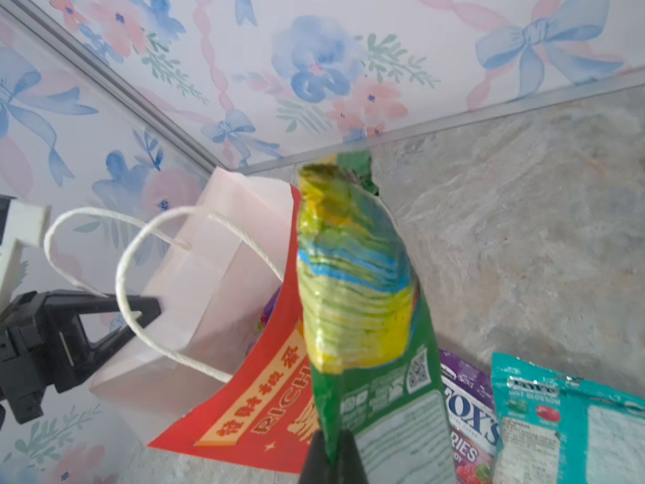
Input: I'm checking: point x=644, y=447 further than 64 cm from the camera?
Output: No.
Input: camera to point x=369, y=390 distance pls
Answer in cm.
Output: 8.7
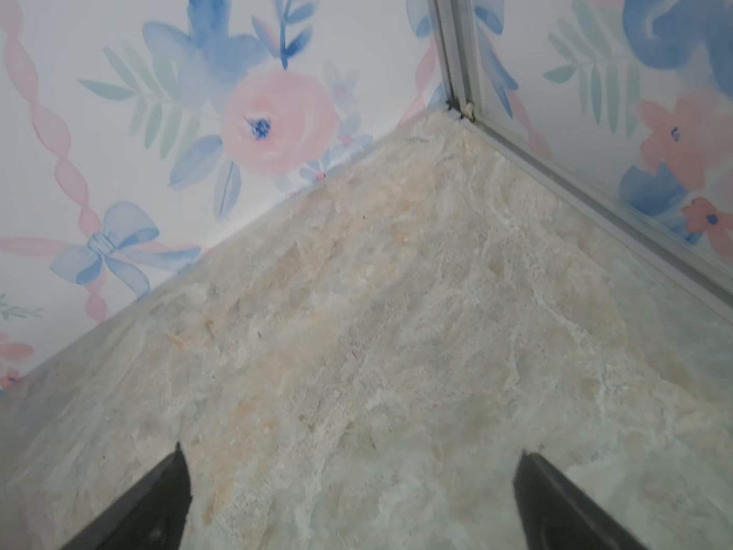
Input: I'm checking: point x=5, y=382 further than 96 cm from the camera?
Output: No.
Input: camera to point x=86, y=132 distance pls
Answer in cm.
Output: 36.7
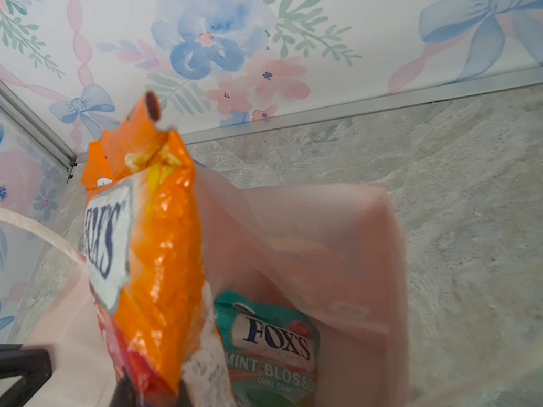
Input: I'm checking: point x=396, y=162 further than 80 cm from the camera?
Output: No.
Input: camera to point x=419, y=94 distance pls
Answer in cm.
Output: 52.1
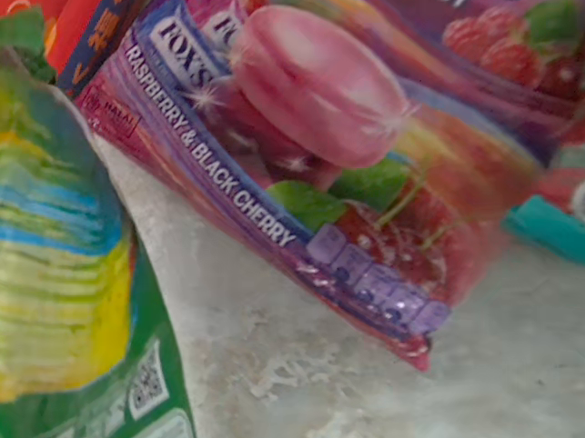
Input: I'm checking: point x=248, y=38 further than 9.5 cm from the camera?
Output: Yes.
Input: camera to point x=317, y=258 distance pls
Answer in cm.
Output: 21.0
